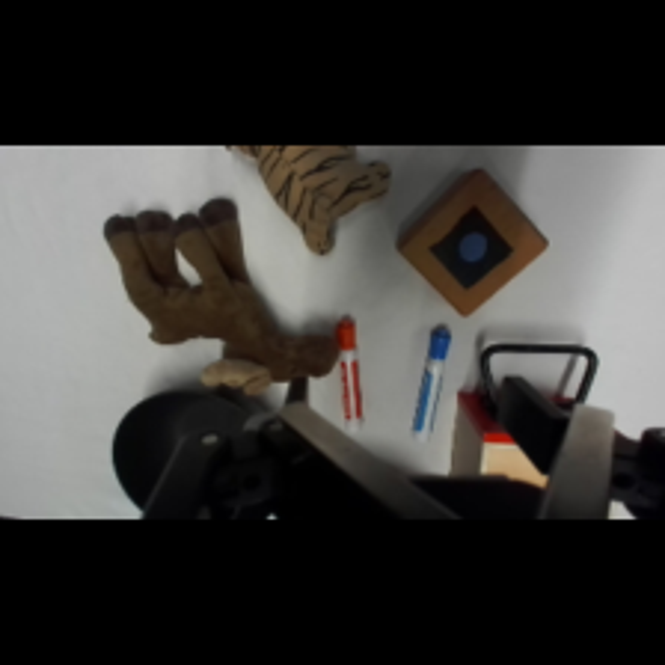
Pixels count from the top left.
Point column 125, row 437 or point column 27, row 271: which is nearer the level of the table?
Point column 27, row 271.
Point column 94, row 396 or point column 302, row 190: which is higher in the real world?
Point column 302, row 190.
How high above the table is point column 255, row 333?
About 4.8 centimeters.
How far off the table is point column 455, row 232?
About 3.8 centimeters.
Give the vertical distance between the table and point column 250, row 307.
About 4.0 centimeters.
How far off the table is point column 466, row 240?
About 3.8 centimeters.
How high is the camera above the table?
About 35.2 centimeters.
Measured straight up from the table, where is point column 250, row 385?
About 6.0 centimeters.
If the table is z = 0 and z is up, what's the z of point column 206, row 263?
About 3.8 centimeters.
